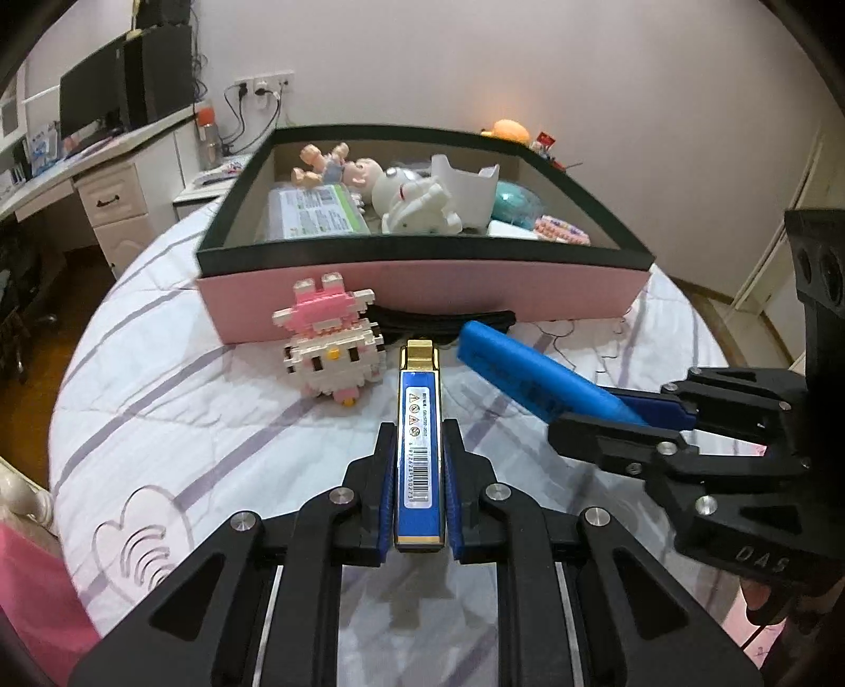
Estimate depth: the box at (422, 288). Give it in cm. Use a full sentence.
Relative to the camera, the box at (422, 288) sits at a depth of 16 cm.

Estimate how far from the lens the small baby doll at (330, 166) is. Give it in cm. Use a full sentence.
The camera sees the small baby doll at (330, 166) at a depth of 21 cm.

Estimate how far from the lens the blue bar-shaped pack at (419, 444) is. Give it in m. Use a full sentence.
The camera is separated from the blue bar-shaped pack at (419, 444) by 0.10 m.

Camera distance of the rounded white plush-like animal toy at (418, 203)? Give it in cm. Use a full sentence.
The range from the camera to the rounded white plush-like animal toy at (418, 203) is 19 cm.

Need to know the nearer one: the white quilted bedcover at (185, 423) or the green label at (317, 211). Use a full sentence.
For the white quilted bedcover at (185, 423) versus the green label at (317, 211), closer to the camera is the white quilted bedcover.

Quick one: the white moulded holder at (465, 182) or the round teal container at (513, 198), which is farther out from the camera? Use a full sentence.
Of the round teal container at (513, 198) and the white moulded holder at (465, 182), the one farther from the camera is the round teal container.

